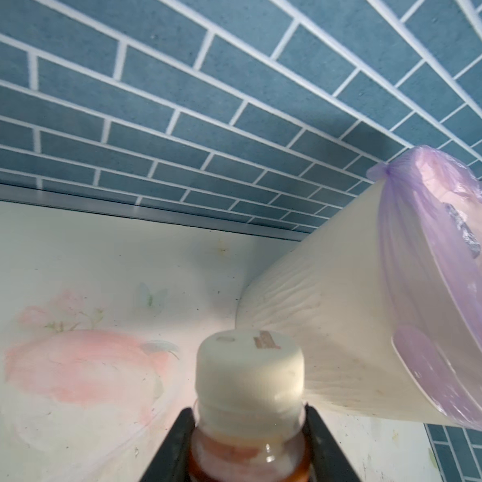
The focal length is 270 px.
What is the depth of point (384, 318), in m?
0.220
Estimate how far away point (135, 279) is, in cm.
37.3
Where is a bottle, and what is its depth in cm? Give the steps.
Pixel: (249, 444)
Edges: (195, 405), (303, 405)
Size in the image = 303 − 195 = 108 px
Physical size ≈ 3.1 cm
Depth = focal length × physical size ÷ size in the image = 270 × 3.1 ÷ 108 = 7.8 cm
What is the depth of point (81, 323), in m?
0.321
